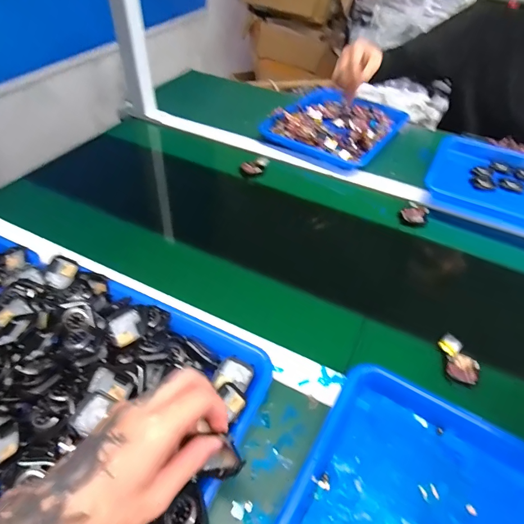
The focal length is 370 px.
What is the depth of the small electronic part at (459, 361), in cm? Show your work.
Edges: (438, 340), (476, 385)
Actual size ≈ 7.1 cm
Apparent size = sqrt((476 - 438)^2 + (385 - 340)^2) = 59 px
Distance = focal length * actual size / apparent size = 370 * 7.1 / 59 = 44.5 cm
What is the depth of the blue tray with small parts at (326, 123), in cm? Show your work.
Edges: (258, 130), (407, 115)
Actual size ≈ 34.3 cm
Apparent size = sqrt((407 - 258)^2 + (130 - 115)^2) = 150 px
Distance = focal length * actual size / apparent size = 370 * 34.3 / 150 = 84.6 cm
